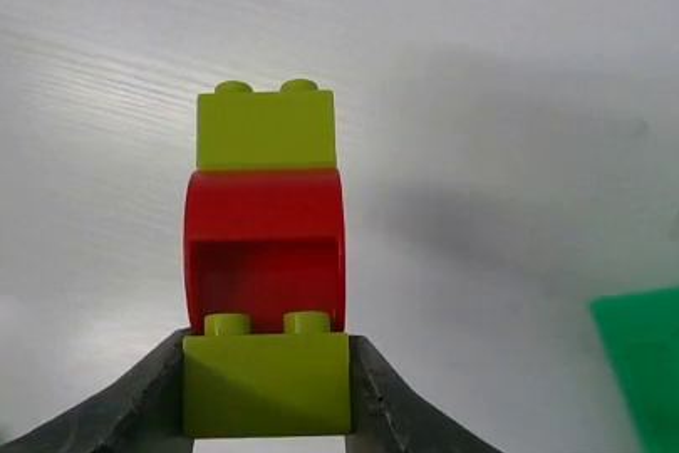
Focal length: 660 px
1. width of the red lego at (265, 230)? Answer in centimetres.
3.3
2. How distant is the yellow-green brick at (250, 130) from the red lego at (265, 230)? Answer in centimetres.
2.8
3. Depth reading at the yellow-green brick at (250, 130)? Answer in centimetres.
14.8
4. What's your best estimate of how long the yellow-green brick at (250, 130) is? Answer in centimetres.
3.1
